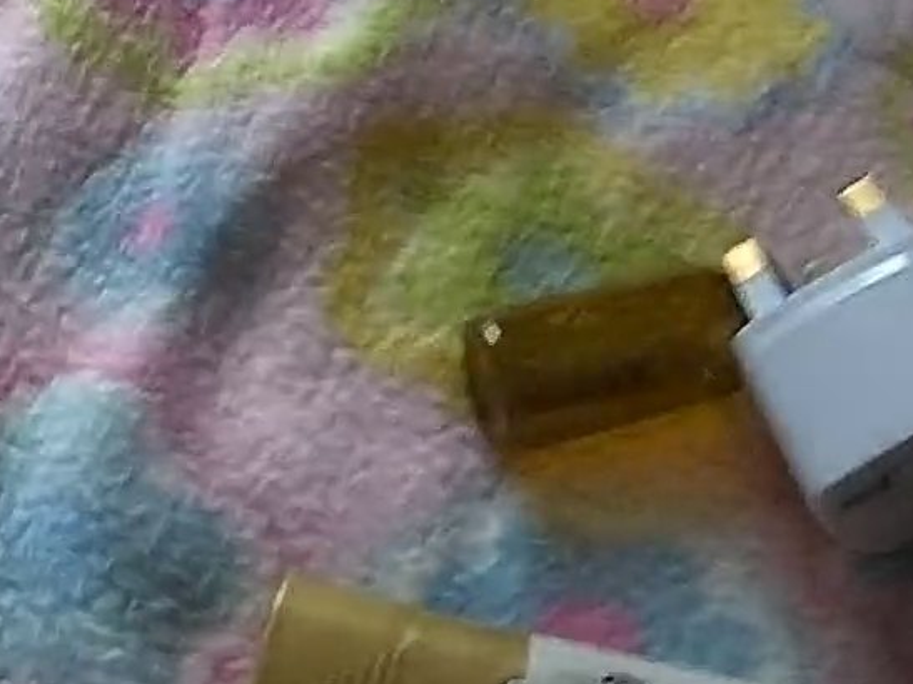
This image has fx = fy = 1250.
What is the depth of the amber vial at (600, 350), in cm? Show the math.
Physical size ≈ 2.1 cm
Opposite edges: (584, 289), (622, 428)
Size in the image = sqrt((622 - 584)^2 + (428 - 289)^2) = 144 px
Distance = focal length * physical size / size in the image = 1250 * 2.1 / 144 = 18.2 cm
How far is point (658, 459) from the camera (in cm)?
18.7
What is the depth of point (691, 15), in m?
0.219
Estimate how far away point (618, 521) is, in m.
0.182
